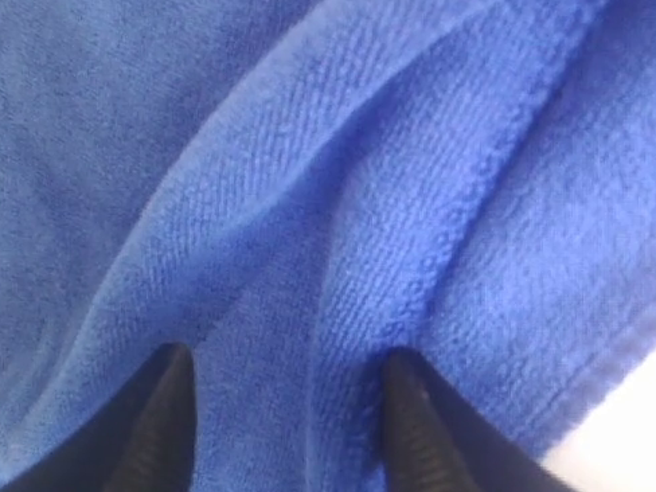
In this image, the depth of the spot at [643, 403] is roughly 11 centimeters.
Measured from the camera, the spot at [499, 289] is 11 centimeters away.
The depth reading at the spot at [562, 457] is 12 centimeters.
